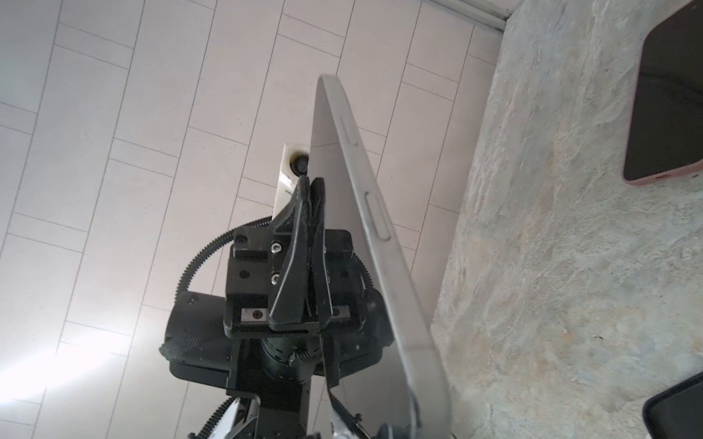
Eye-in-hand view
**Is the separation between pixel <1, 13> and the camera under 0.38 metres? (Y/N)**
N.

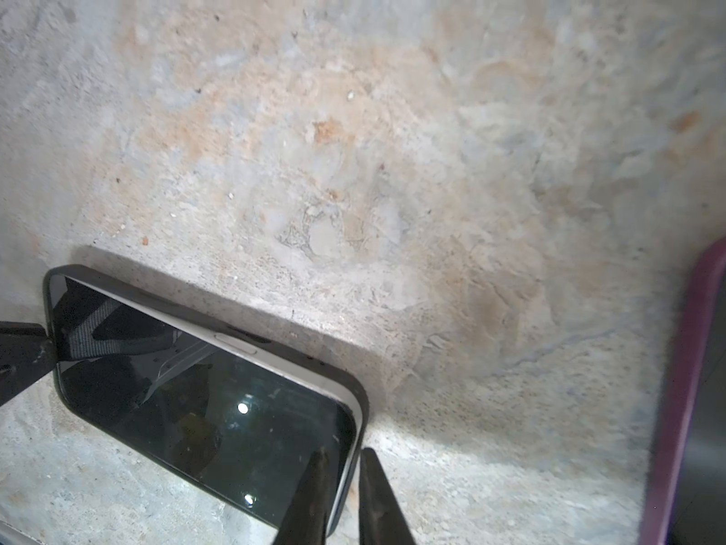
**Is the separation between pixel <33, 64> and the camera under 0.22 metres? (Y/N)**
Y.

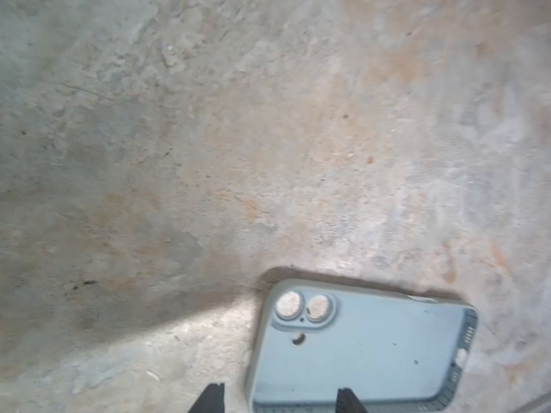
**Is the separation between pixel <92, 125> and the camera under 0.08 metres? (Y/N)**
N.

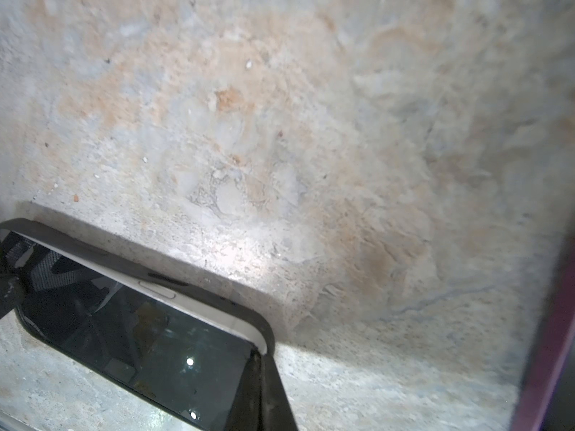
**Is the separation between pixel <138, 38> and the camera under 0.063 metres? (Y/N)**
N.

